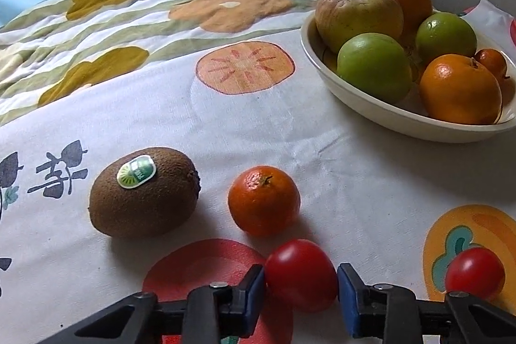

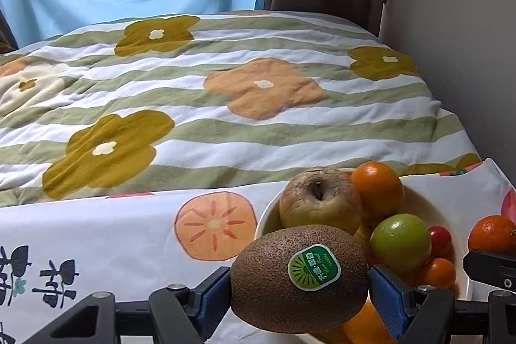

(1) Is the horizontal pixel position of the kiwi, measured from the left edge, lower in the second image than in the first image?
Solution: no
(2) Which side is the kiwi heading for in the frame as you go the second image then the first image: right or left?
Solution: left
